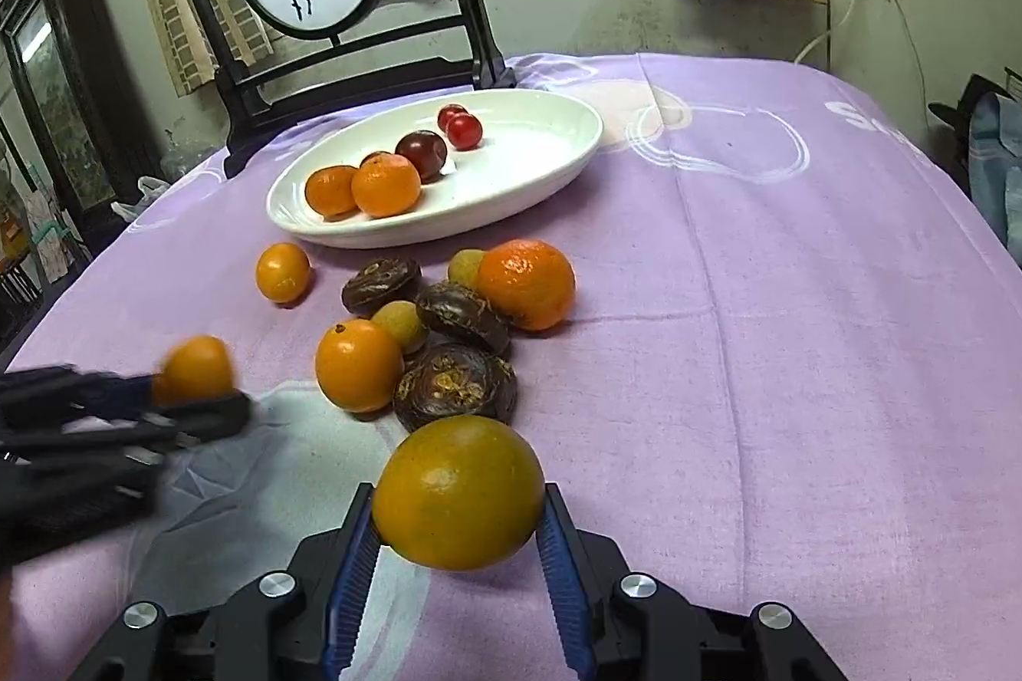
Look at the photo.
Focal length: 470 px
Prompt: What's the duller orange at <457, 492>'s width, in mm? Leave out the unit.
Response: 38

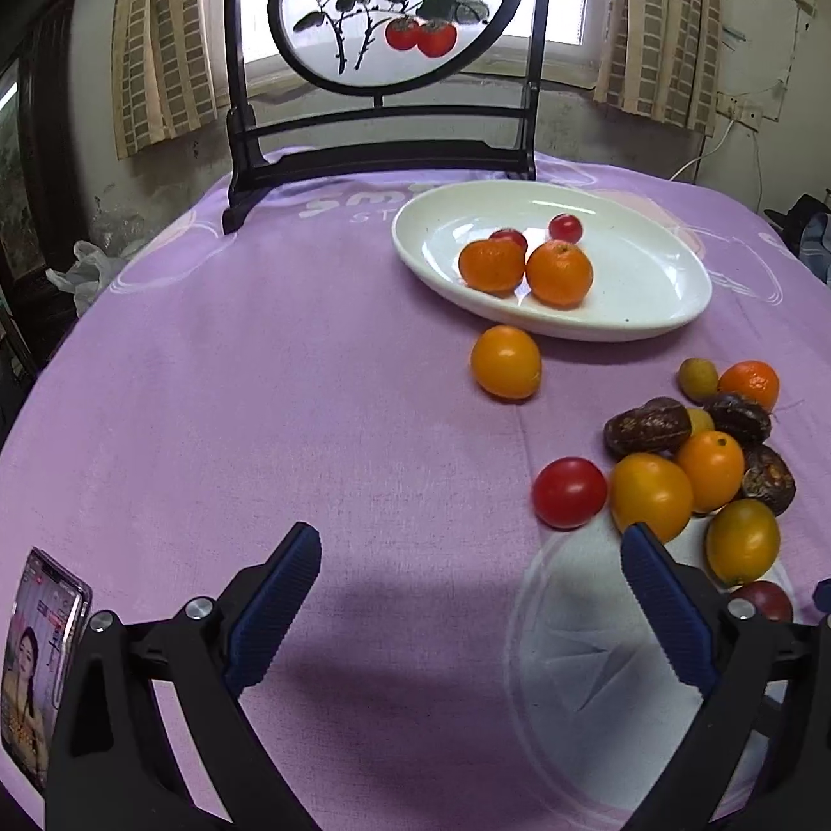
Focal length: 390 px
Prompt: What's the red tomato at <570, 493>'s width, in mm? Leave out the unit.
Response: 33

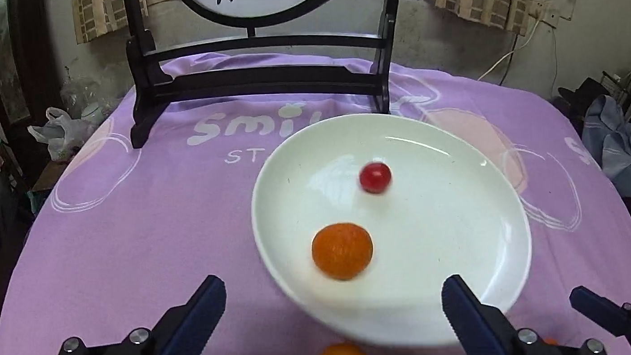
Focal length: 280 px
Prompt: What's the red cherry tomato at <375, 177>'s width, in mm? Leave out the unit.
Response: 32

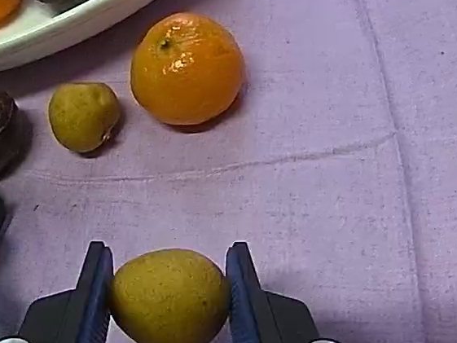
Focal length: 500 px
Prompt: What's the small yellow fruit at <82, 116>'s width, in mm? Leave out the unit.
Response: 28

